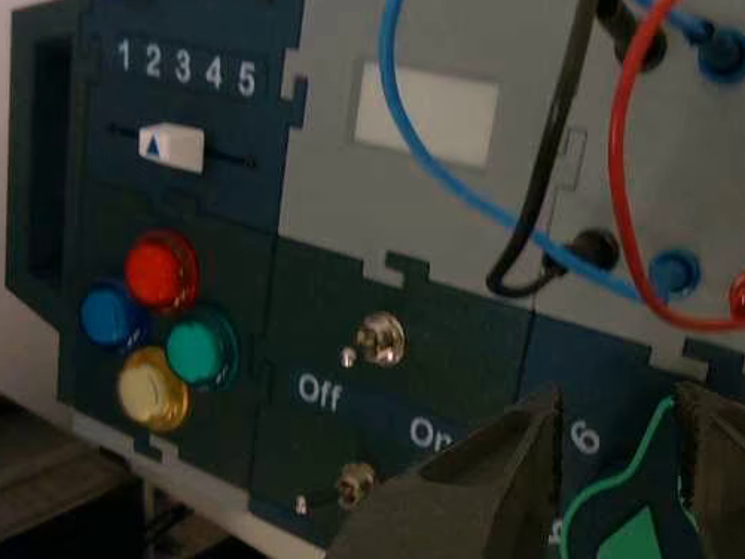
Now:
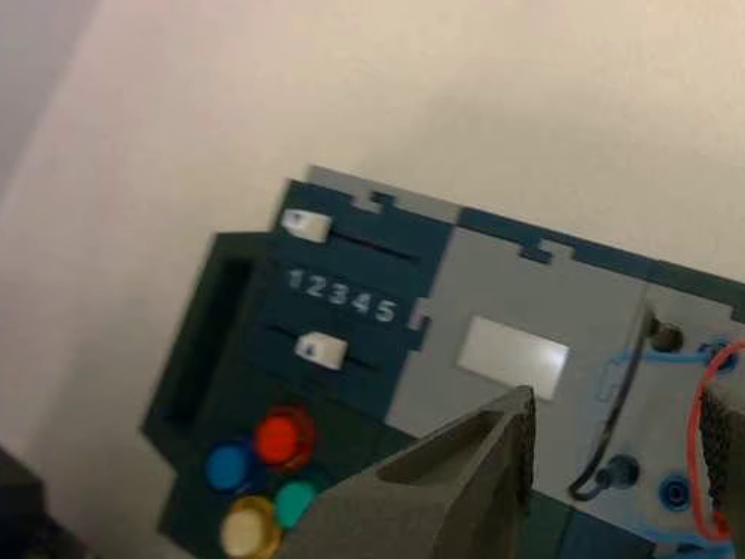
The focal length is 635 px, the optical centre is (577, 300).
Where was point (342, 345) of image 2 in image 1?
[199, 136]
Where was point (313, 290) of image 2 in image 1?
[150, 67]
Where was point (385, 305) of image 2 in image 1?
[246, 71]
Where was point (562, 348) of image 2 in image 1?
[490, 89]
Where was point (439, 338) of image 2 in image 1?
[322, 104]
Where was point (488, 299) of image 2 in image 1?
[377, 34]
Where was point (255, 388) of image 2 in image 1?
[115, 214]
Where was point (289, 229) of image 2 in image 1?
out of view
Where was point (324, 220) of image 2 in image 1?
out of view
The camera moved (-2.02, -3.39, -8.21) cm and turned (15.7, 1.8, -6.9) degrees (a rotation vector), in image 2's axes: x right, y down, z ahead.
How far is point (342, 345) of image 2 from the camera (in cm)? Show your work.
In image 1: (199, 136)
Lens distortion: small
Without the rotation = (199, 136) rotated by (-15.7, -1.8, 6.9) degrees = (200, 268)
Shift in x = 200 - 342 = -142 px
Pixels from centre = 200 - 577 = -377 px
Depth = (focal length × move right - pixels from centre × move ahead) / shift = (635 × (-2.02) - (-377) × (-8.21)) / (-142) = (-1282.7 - 3095.17) / (-142) = -4377.87 / (-142) = 30.8 cm
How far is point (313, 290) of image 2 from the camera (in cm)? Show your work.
In image 1: (150, 67)
Lens distortion: small
Without the rotation = (150, 67) rotated by (-15.7, -1.8, 6.9) degrees = (171, 200)
Shift in x = 171 - 313 = -142 px
Pixels from centre = 171 - 577 = -406 px
Depth = (focal length × move right - pixels from centre × move ahead) / shift = (635 × (-2.02) - (-406) × (-8.21)) / (-142) = (-1282.7 - 3333.26) / (-142) = -4615.96 / (-142) = 32.5 cm
